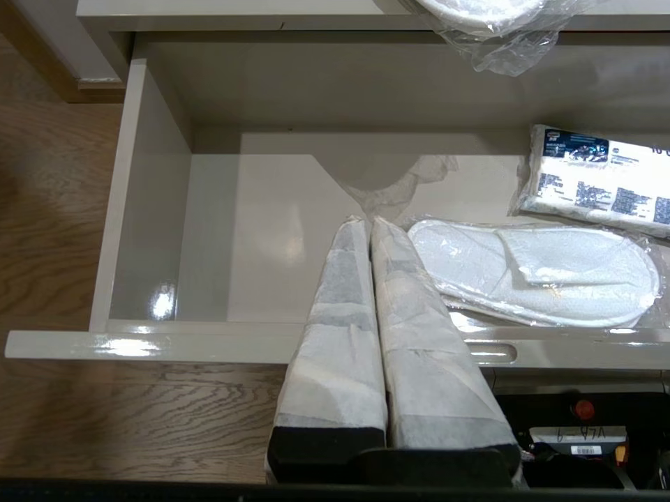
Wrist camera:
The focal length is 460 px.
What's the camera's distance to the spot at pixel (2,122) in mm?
1114 mm
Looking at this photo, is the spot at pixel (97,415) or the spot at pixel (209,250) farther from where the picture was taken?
the spot at pixel (97,415)
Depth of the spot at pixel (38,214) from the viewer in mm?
1039 mm
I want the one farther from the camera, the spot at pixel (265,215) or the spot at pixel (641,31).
the spot at pixel (265,215)
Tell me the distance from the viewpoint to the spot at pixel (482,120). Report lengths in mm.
557 mm
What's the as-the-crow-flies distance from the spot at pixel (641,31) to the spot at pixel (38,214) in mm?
1162 mm
